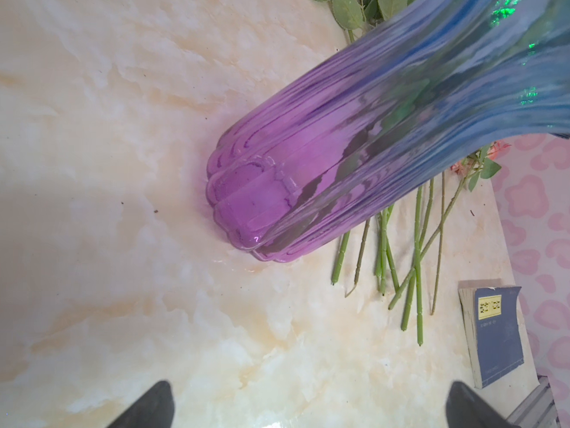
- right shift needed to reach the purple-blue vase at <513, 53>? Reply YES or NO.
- YES
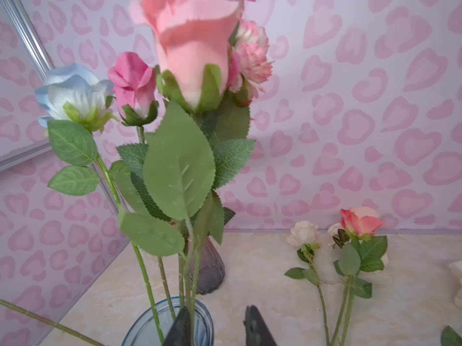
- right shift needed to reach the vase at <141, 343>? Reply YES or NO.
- NO
